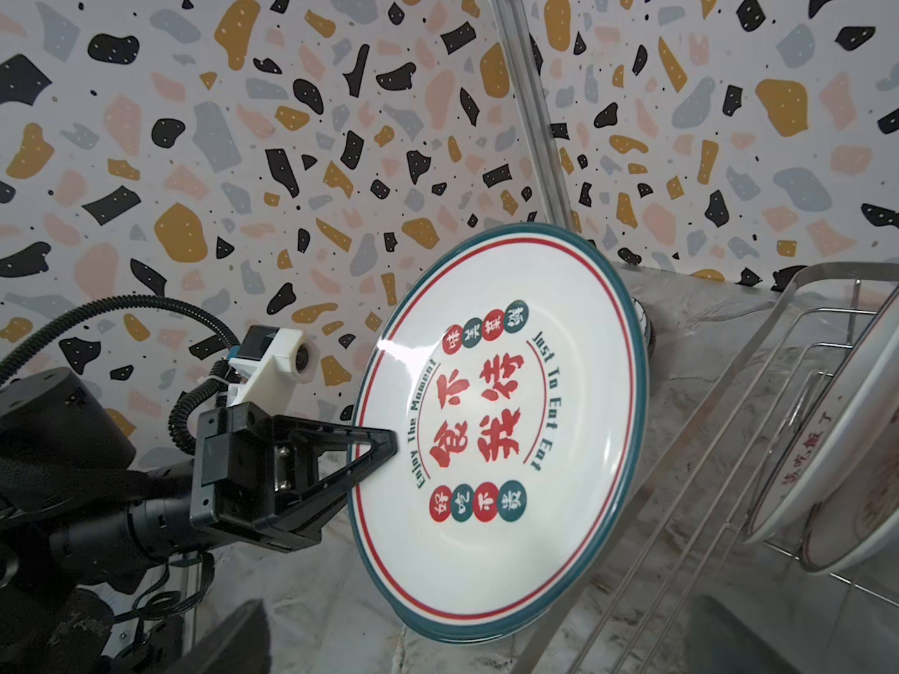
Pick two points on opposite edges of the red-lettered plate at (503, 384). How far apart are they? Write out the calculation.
True size ≈ 19.3 cm
Opposite edges: (428, 636), (563, 231)
Size in pixels = √((563 − 428)² + (636 − 231)²) = 427 px
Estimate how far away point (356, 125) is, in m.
0.60
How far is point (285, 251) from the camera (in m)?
0.61
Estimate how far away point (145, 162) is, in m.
0.51
